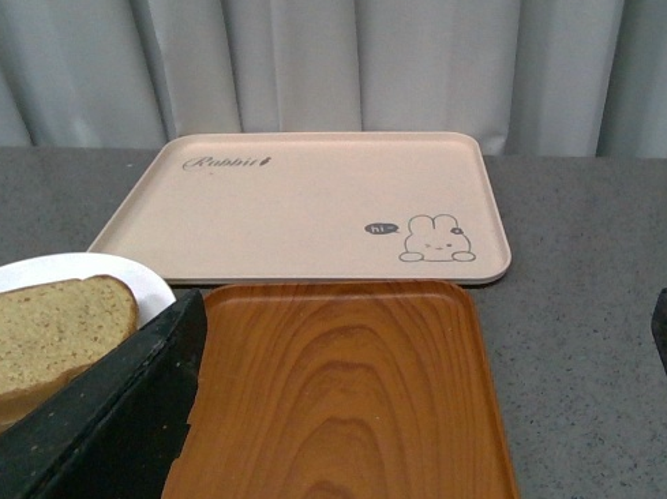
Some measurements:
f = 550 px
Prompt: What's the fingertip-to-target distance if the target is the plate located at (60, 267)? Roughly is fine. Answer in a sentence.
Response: Measured at the fingertips, my distance to the plate located at (60, 267) is 17 inches.

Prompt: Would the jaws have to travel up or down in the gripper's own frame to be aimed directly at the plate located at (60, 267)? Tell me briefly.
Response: You'd move down.

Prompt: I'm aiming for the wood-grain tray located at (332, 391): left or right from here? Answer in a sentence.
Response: To reach the wood-grain tray located at (332, 391), the hand has to go left.

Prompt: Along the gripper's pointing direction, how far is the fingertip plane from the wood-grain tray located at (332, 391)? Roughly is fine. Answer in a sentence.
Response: Along where the gripper points, the separation between its tips and the wood-grain tray located at (332, 391) is 7 inches.

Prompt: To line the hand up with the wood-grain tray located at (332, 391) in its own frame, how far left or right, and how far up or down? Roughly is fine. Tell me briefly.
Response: Move the gripper 1 inch left and 9 inches down.

